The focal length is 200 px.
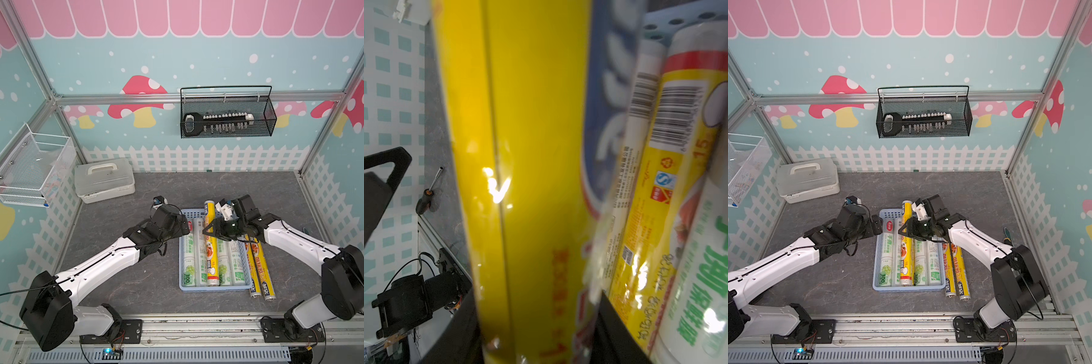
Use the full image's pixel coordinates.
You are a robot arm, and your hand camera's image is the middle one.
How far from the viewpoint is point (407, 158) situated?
0.630 feet

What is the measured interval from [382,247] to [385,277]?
0.11 m

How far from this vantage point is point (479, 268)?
55mm

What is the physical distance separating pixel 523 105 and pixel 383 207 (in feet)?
0.36

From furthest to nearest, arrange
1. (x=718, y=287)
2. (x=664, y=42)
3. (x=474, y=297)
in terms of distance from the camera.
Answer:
1. (x=664, y=42)
2. (x=718, y=287)
3. (x=474, y=297)

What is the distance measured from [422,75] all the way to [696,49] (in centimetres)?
67.1

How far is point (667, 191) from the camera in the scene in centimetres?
14.1

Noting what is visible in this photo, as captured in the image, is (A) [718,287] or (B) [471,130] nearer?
(B) [471,130]

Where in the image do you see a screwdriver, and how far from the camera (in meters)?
(425, 202), 0.545 meters

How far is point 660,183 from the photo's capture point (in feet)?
0.47

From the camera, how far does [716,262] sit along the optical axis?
12.1 cm

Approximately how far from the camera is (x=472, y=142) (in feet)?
0.15

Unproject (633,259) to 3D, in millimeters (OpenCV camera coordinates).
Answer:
(66, 55, 161)

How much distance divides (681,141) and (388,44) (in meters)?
0.69

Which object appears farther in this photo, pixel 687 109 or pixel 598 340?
pixel 687 109

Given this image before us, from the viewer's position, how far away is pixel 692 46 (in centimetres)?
12.6

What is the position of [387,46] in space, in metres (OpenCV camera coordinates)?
(-0.414, -0.329, 0.498)

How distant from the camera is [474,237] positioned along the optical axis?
5.3 centimetres
